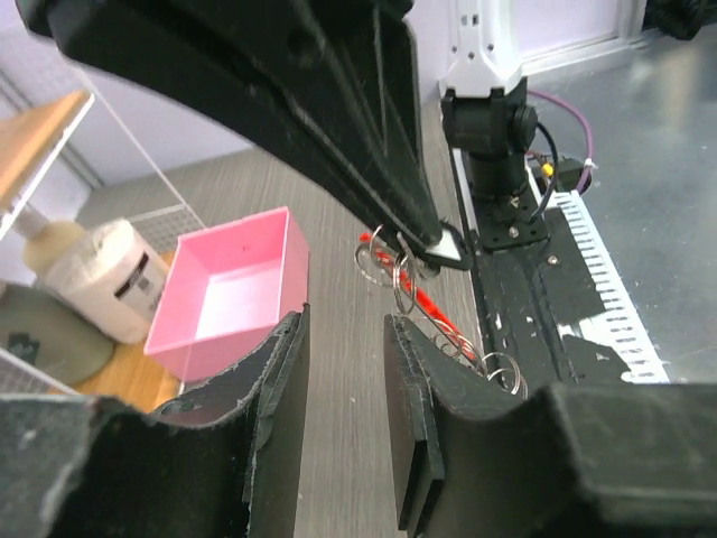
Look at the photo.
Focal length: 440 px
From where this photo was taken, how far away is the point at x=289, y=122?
12.7 centimetres
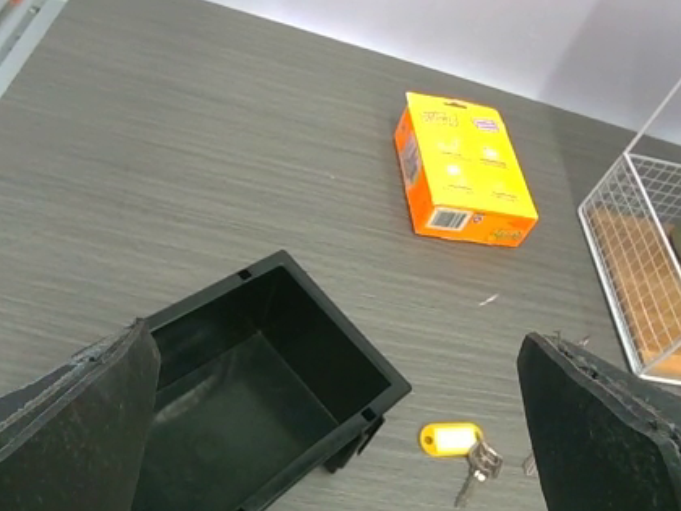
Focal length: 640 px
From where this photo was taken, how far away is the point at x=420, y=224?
54.7 centimetres
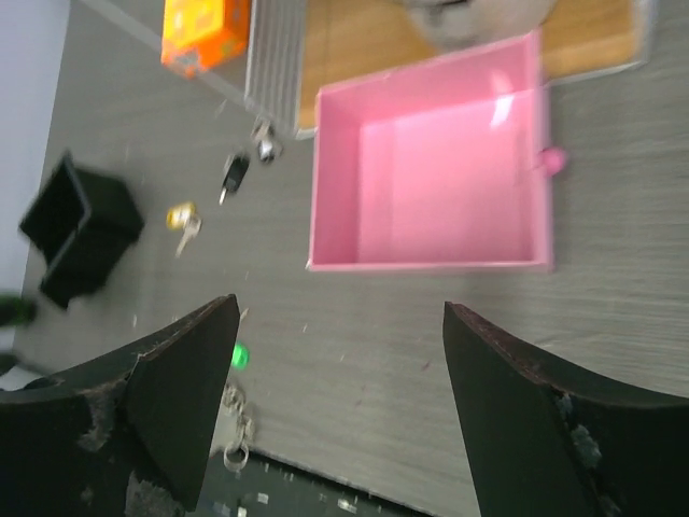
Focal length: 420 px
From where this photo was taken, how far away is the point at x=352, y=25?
41.4 centimetres
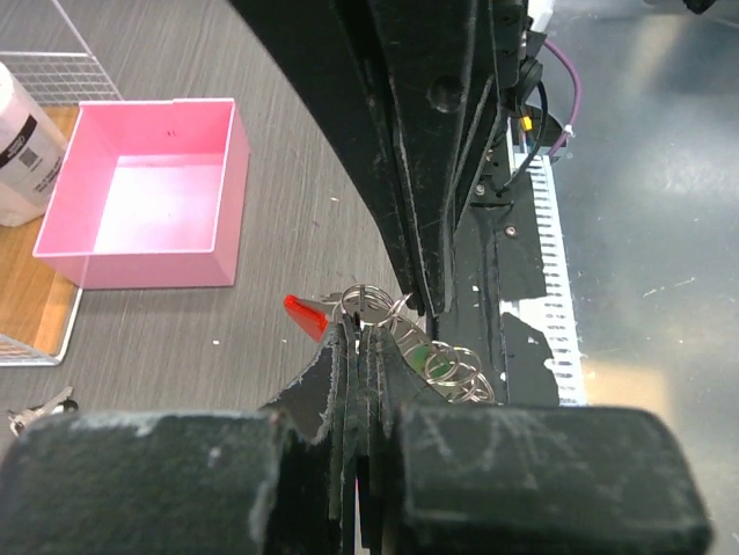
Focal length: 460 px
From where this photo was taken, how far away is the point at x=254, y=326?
41.9 centimetres
